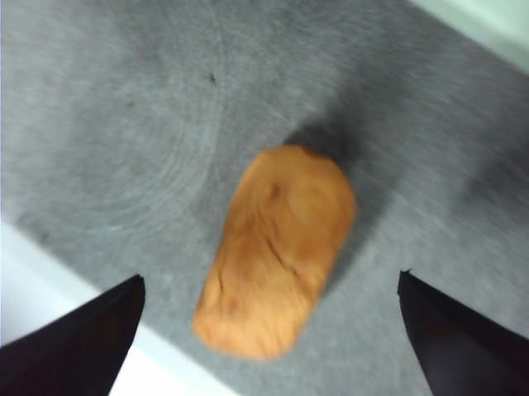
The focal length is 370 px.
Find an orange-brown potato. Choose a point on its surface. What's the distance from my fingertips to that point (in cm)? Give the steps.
Where the fingertips would meet: pixel (274, 286), depth ≈ 12.3 cm
Orange-brown potato: pixel (293, 206), depth ≈ 13.3 cm
Forward = object depth - fingertip depth = 13.3 - 12.3 = 1.0 cm
Right of the fingertips ≈ 0.7 cm
Down from the fingertips ≈ -2.6 cm
Straight-line distance = √(forward² + right² + down²) = √(1.0² + 0.7² + (-2.6)²) = 2.9 cm
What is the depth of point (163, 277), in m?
0.208
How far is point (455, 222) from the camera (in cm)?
16.1
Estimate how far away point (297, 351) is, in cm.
19.8
